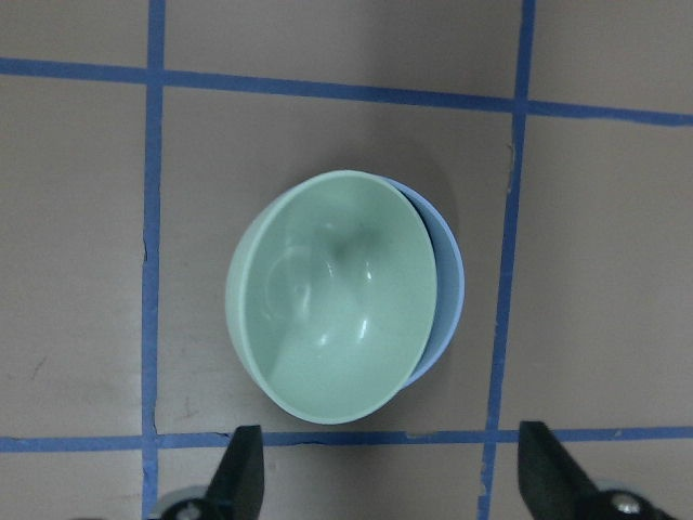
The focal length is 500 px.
From the camera's point of view, how much farther is the spot at x=501, y=403 than the spot at x=43, y=16 in mm? Leave out the unit. 68
Depth estimate for the spot at x=260, y=93, please. [mm] Leave out the unit. 321
Quick one: depth of the spot at x=310, y=432 in mm? Leave out the unit. 352
So how far away from us is the spot at x=134, y=289 in this picture in mm? Leave out the unit. 325
Tell me the distance from the camera to the spot at x=472, y=478. [mm] Leave out the unit. 372
What's the z-distance of the spot at x=419, y=135 from the camera in mm? Leave out the unit. 338
